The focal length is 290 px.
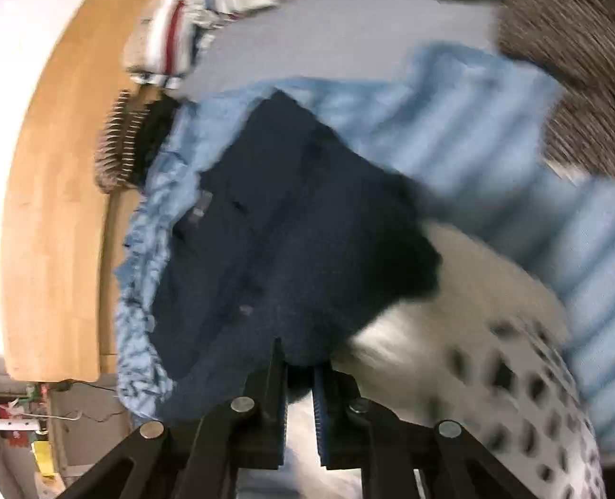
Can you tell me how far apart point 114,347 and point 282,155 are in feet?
2.733

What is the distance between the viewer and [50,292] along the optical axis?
0.593 m

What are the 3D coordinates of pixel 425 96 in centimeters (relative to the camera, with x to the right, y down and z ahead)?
(10.7, -14.0, 22.3)

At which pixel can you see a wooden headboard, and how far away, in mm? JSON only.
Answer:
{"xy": [55, 178], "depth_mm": 573}

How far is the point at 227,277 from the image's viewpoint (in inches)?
15.39

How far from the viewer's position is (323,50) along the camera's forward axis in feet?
1.111

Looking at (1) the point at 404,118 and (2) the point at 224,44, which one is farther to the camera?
(2) the point at 224,44

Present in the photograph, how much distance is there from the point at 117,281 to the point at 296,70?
0.762 m

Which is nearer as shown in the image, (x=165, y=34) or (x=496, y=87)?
(x=496, y=87)

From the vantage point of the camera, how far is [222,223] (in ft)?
1.373

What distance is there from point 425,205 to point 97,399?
1.102 meters

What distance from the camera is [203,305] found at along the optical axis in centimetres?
43.0

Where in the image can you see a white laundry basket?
(521, 396)

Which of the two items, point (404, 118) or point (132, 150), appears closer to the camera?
point (404, 118)

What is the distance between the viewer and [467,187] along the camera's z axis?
8.08 inches

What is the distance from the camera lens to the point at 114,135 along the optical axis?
53.1cm

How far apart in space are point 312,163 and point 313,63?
0.180 metres

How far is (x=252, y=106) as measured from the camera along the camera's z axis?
40.2cm

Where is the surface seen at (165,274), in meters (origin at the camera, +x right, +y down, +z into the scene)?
(-0.283, 0.046, 0.533)
